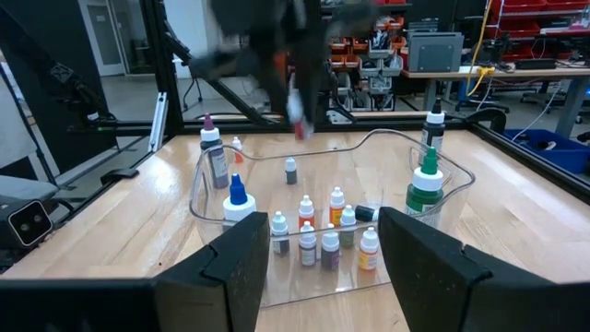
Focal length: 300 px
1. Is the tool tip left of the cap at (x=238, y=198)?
No
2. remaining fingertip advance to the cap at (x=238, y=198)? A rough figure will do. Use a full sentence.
Moving straight along its axis, the tool tip reaches the level of the cap at (x=238, y=198) after 5 in.
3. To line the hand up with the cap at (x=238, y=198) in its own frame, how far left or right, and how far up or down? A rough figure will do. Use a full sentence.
Aligning the claw with the cap at (x=238, y=198) in the gripper frame takes 2 in left and 2 in down.
